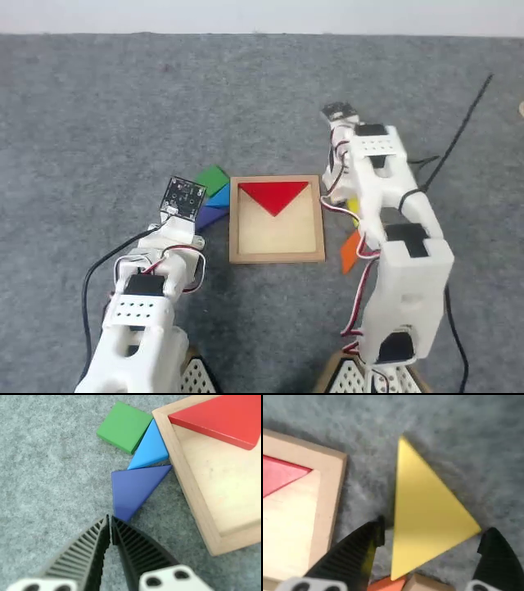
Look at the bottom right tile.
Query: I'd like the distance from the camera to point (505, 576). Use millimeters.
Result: 76
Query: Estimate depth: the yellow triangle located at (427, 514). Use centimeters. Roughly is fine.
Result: 10
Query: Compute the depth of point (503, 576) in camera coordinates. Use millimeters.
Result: 76
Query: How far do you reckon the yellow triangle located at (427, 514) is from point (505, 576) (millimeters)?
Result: 44
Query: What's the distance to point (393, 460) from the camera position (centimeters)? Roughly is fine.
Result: 10
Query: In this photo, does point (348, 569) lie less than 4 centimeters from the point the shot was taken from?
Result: nope
